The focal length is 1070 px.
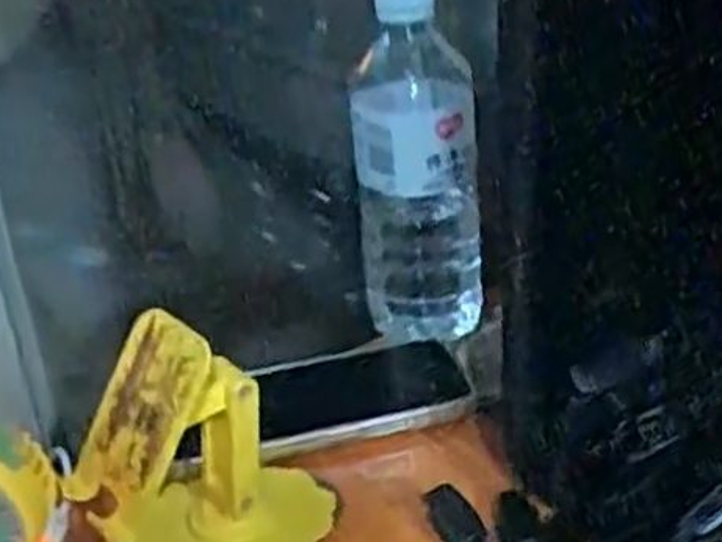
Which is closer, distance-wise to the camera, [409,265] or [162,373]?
[162,373]

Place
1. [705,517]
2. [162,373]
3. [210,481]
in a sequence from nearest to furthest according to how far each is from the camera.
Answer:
[705,517] < [162,373] < [210,481]

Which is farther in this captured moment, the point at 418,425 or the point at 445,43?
the point at 445,43

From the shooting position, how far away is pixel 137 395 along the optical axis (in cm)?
46.2

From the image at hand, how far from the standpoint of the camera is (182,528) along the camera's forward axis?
19.53 inches

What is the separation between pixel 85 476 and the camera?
0.469m

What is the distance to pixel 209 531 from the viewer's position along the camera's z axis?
0.490 meters

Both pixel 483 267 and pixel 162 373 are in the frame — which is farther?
pixel 483 267

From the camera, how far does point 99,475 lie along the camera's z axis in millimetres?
467

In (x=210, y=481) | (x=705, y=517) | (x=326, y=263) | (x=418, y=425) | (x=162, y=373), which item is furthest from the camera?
(x=326, y=263)

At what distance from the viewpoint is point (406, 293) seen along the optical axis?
658mm

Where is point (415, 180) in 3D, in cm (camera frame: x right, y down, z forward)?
(3.1, -5.1, 60.9)

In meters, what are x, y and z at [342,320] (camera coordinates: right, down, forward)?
(-0.014, 0.038, 0.835)

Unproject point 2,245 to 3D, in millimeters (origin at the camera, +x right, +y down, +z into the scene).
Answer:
(-283, -20, 864)

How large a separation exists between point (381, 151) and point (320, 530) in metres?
0.232

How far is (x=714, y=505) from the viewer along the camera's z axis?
1.300ft

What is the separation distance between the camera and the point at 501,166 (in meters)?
0.617

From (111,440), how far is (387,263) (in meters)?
0.239

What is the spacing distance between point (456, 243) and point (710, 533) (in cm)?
28.1

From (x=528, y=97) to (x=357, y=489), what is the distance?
0.232 meters

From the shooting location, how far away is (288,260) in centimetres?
76.1

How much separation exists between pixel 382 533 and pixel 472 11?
293mm

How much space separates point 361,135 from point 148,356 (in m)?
0.209
